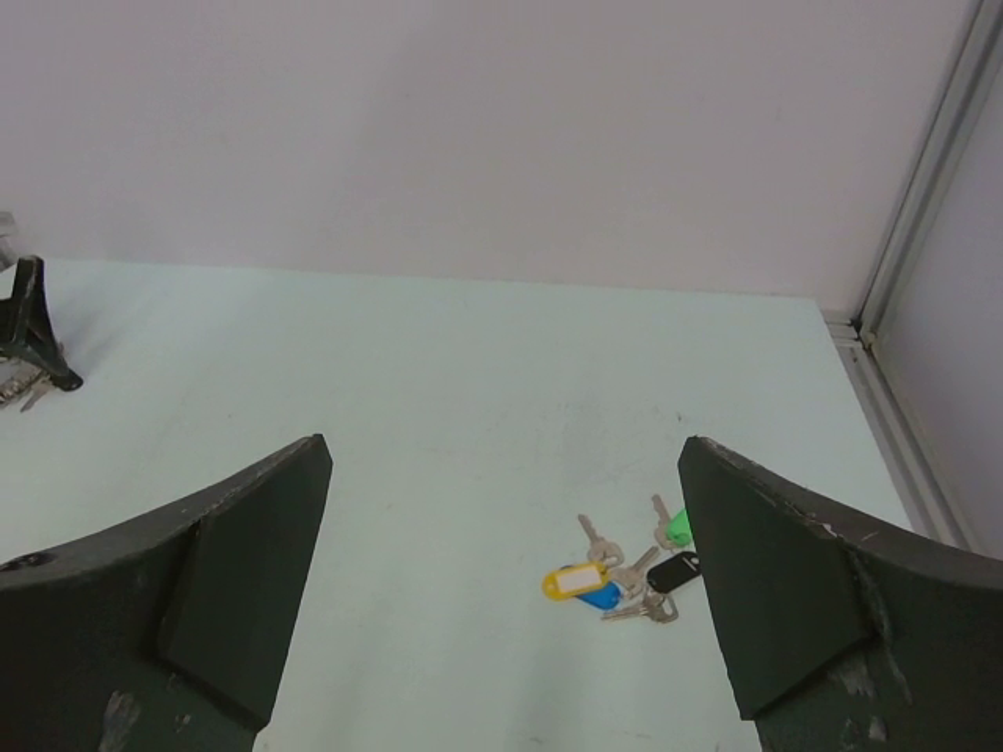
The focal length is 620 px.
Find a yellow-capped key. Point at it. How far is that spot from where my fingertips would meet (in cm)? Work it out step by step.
Where the fingertips would meet: at (503, 450), depth ≈ 14.9 cm
Yellow-capped key: at (566, 583), depth ≈ 43.9 cm
Forward = object depth − fingertip depth = 43.9 − 14.9 = 29.0 cm
Right of the fingertips ≈ 4.3 cm
Down from the fingertips ≈ 12.9 cm
Distance = √(forward² + right² + down²) = √(29.0² + 4.3² + 12.9²) = 32.0 cm
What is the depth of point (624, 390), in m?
0.609
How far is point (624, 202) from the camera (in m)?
0.697
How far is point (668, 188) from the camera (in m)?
0.680
